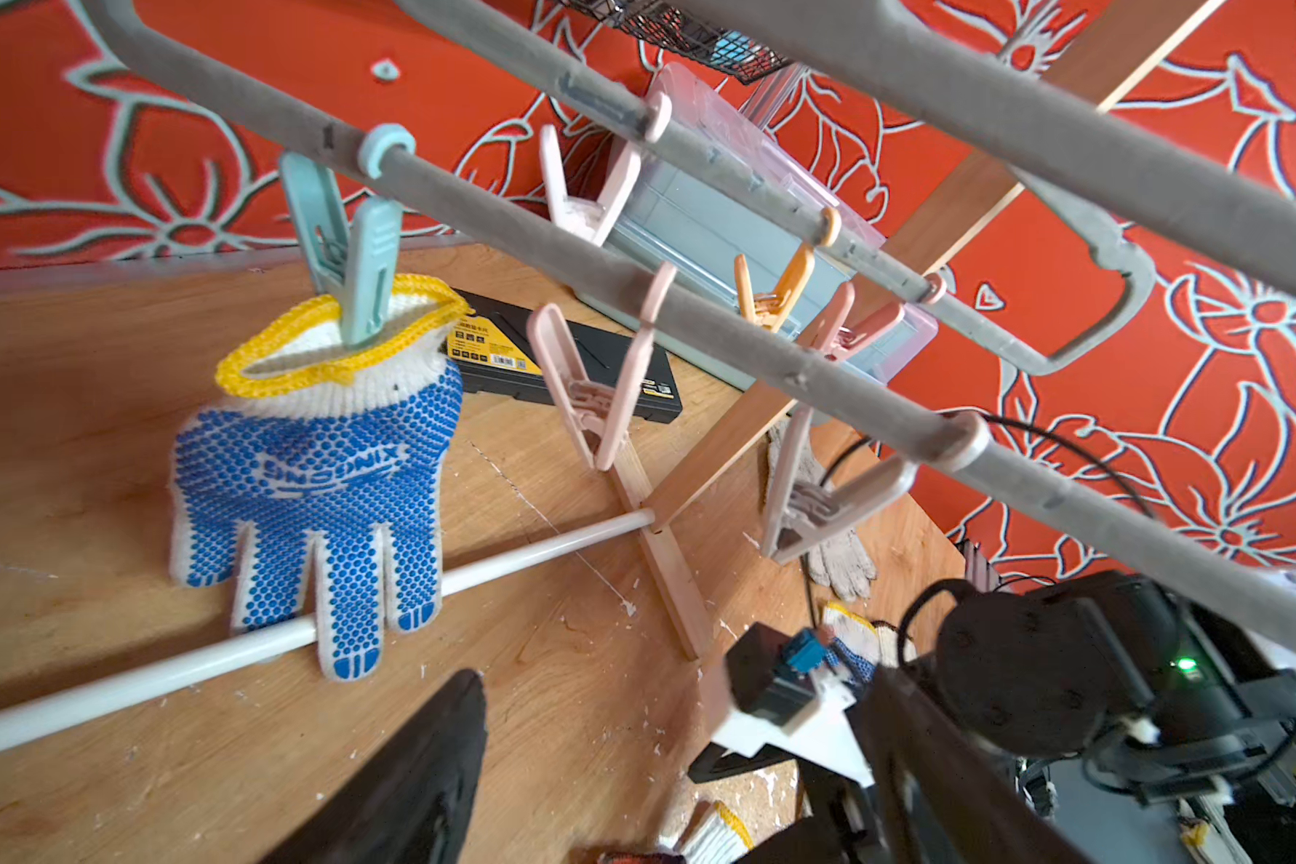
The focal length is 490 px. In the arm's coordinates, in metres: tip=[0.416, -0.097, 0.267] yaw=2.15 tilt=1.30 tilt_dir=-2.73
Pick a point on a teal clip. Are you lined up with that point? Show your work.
Teal clip: at (351, 259)
Going straight down, the gripper lands at: (406, 838)
Error right in the image ≈ -0.097 m
Error up in the image ≈ 0.099 m
Image right, in the arm's axes = (cos(yaw), sin(yaw)) = (cos(2.15), sin(2.15)) = (-0.547, 0.837)
Image up, in the arm's axes = (-sin(yaw), cos(yaw)) = (-0.837, -0.547)
Move = error right * image right + error up * image up = -0.097 * (-0.547, 0.837) + 0.099 * (-0.837, -0.547) = (-0.030, -0.135) m
Goal = tip + move = (0.416, -0.097) + (-0.030, -0.135) = (0.386, -0.232) m
Length of the move = sqrt((-0.030)^2 + (-0.135)^2) = 0.138 m
Lined up (within 0.02 m)? 0.138 >= 0.02, so no
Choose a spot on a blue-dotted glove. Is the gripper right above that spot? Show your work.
Blue-dotted glove: at (308, 468)
Going straight down, the gripper lands at: (406, 838)
Error right in the image ≈ -0.098 m
Error up in the image ≈ 0.096 m
Image right, in the arm's axes = (cos(yaw), sin(yaw)) = (cos(2.15), sin(2.15)) = (-0.547, 0.837)
Image up, in the arm's axes = (-sin(yaw), cos(yaw)) = (-0.837, -0.547)
Move = error right * image right + error up * image up = -0.098 * (-0.547, 0.837) + 0.096 * (-0.837, -0.547) = (-0.027, -0.135) m
Goal = tip + move = (0.416, -0.097) + (-0.027, -0.135) = (0.389, -0.232) m
Length of the move = sqrt((-0.027)^2 + (-0.135)^2) = 0.138 m
Lined up (within 0.02 m)? 0.138 >= 0.02, so no
